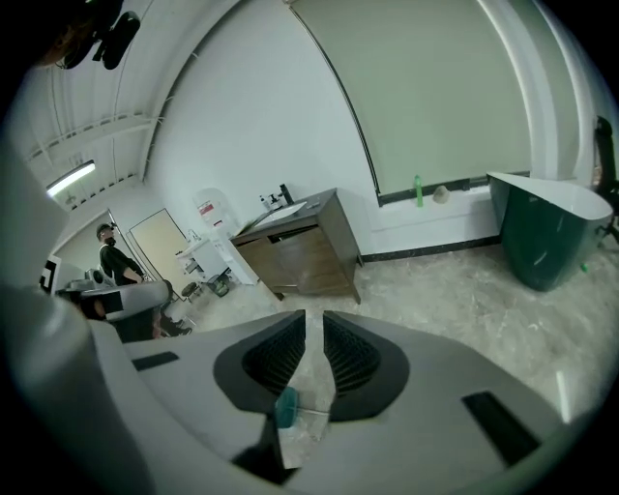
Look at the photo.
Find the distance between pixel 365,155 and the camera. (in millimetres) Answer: 884
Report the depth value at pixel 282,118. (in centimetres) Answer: 89.5
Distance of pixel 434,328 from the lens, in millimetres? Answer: 638
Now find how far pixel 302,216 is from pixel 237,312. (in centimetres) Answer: 141.7
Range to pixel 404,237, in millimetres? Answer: 1108
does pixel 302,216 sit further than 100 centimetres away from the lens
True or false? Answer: false
